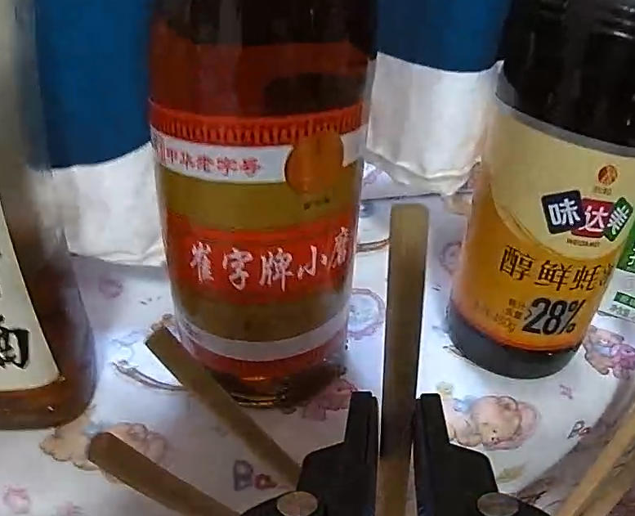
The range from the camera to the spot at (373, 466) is 3.5 inches.
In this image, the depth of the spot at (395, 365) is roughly 4.3 inches.
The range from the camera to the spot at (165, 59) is 4.5 inches.
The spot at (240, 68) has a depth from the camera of 4.3 inches.
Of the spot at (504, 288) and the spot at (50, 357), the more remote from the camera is the spot at (504, 288).
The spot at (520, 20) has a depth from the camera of 5.1 inches.
